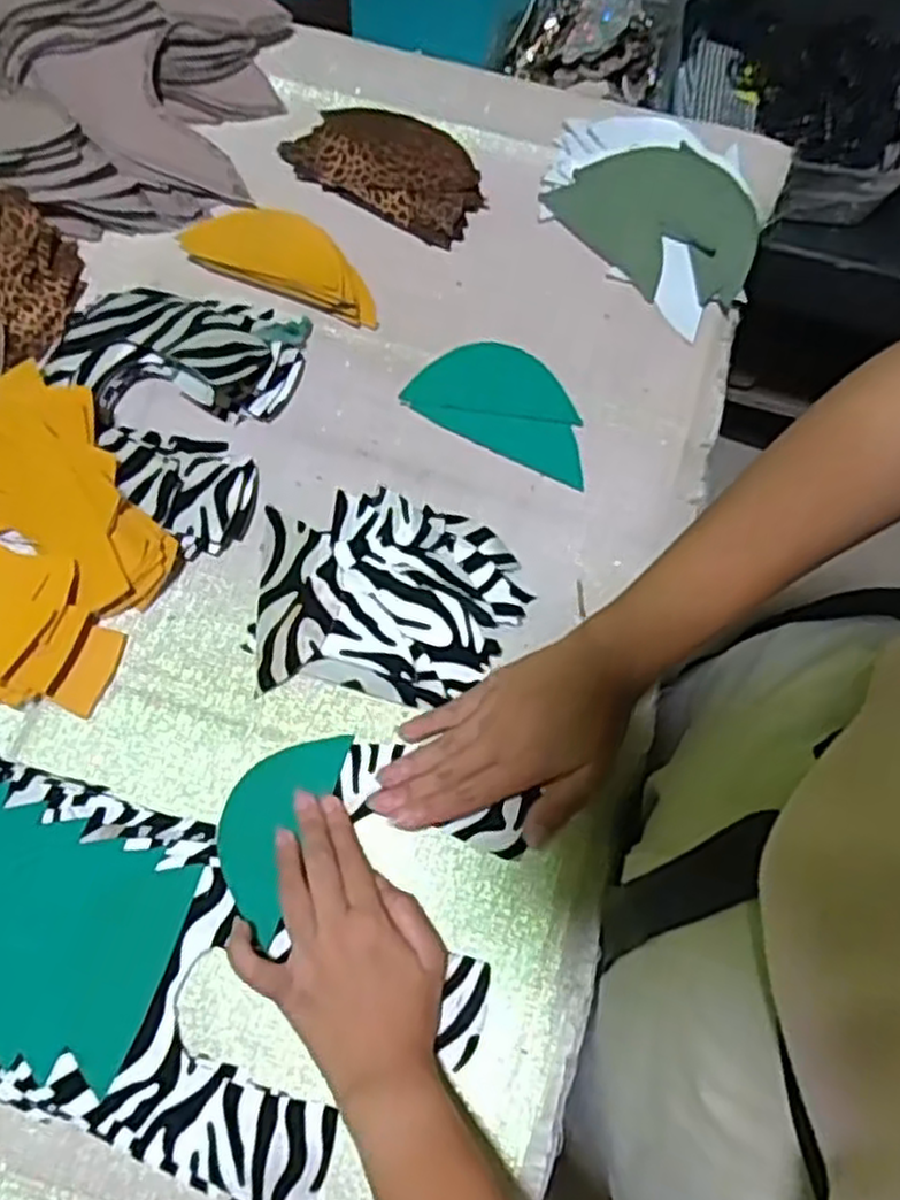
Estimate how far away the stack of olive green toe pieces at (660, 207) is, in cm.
59.1
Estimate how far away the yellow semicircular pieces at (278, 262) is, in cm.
58.7
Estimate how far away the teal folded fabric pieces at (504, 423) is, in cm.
56.7
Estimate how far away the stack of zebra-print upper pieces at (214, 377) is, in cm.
54.0
